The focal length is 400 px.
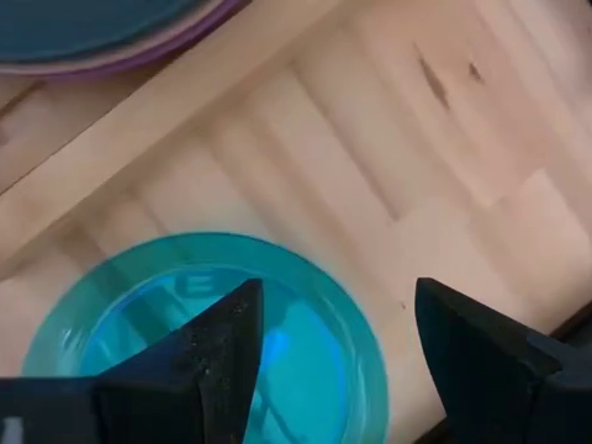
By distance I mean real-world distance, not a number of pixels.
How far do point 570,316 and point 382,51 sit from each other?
164 mm

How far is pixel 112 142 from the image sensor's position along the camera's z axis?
0.159 meters

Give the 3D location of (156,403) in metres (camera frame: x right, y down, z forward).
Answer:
(-0.016, 0.020, 0.045)

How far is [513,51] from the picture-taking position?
7.56 inches

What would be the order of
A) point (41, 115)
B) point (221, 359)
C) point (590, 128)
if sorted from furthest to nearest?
point (590, 128) → point (41, 115) → point (221, 359)

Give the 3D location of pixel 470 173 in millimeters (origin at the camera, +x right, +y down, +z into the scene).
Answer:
(86, -24, 195)

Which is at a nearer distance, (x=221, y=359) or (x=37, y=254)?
(x=221, y=359)

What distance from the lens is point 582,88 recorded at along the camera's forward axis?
195mm

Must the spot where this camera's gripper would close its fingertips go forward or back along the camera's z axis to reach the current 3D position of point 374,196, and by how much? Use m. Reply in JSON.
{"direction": "forward", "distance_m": 0.084}

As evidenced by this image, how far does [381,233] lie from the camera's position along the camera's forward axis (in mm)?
194

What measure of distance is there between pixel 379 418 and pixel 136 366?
6.60 inches

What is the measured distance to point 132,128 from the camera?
6.24 inches

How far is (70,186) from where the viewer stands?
161 millimetres

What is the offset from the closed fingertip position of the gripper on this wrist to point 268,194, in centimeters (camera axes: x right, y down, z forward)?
(-2.6, -3.2, 8.0)

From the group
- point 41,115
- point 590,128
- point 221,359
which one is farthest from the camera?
point 590,128

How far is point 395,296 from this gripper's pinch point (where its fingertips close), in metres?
0.095

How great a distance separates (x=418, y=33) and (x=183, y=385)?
0.619ft

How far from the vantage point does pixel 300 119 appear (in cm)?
18.7

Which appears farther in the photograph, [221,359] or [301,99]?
[301,99]

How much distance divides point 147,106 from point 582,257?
218 mm

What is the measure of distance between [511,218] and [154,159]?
0.172m

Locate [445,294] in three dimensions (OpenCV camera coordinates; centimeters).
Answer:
(3.5, 1.7, 9.4)

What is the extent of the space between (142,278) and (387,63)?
15.1 cm

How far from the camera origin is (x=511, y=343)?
0.223 feet

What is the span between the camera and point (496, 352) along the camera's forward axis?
0.069m

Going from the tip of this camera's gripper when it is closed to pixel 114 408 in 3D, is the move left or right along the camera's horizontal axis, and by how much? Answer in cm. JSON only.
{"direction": "left", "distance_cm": 3.0}
